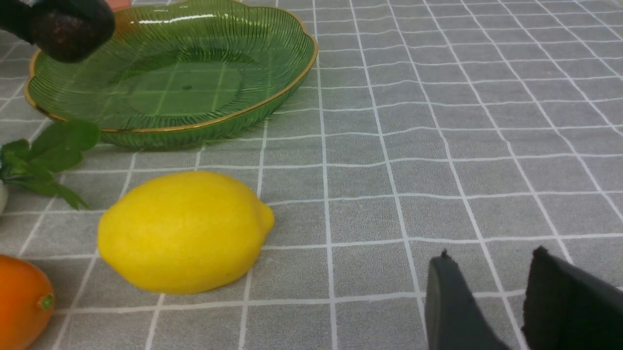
Say someone nudges the lemon at 185,229 straight away from the middle of the picture. Would it slide left or right? left
For a grab at the centre of this view, which way should the robot correct to get the lemon at 185,229, left or right? left
With the camera held level facing north, which way from centre lies the plate at 204,61, east or west? west
